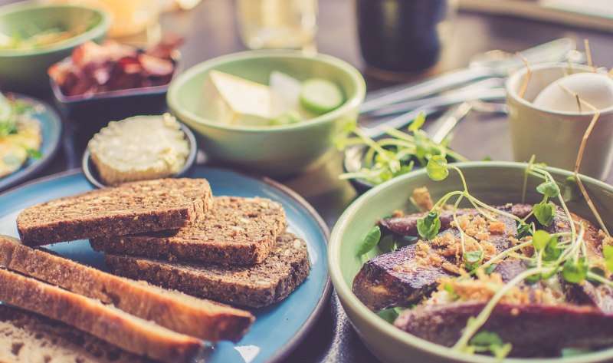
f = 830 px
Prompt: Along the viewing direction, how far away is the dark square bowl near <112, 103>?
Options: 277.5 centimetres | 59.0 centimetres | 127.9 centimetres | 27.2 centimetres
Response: 59.0 centimetres

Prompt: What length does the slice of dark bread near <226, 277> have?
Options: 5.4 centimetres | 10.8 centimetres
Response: 10.8 centimetres

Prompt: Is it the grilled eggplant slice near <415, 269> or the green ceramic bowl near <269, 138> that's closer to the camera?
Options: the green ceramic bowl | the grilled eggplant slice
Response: the grilled eggplant slice

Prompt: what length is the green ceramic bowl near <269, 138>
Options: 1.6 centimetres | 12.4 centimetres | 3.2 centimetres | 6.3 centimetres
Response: 12.4 centimetres

